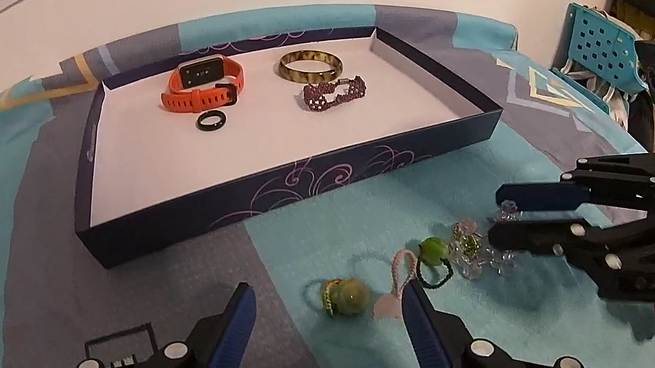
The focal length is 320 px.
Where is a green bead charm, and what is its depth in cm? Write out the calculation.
Pixel: (348, 296)
Opposite edges: (345, 278), (347, 316)
Span in pixels = √((347 - 345)² + (316 - 278)²) = 38 px
Real span ≈ 1.7 cm
Distance from the camera = focal length × real span / span in pixels = 320 × 1.7 / 38 = 14.3 cm
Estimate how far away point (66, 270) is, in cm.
13.0
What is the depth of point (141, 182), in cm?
17.6
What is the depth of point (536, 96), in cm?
32.4
